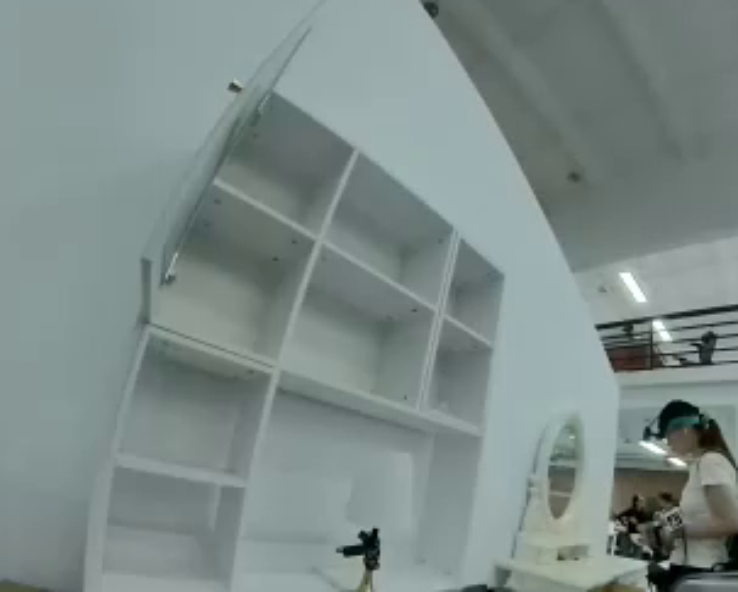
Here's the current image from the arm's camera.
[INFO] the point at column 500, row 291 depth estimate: 55.0 in
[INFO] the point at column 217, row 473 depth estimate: 29.8 in
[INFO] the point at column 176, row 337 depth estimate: 30.2 in
